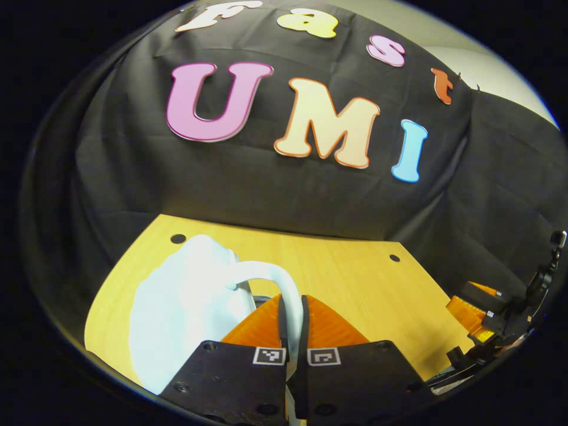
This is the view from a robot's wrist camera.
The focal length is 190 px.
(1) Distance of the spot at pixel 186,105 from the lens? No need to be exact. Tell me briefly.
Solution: 43 centimeters, roughly.
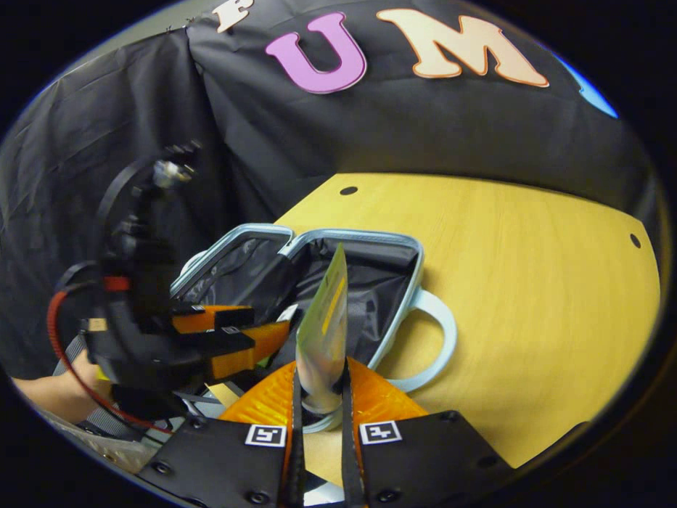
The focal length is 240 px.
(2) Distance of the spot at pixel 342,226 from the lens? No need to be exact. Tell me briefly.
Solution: 55 centimeters, roughly.
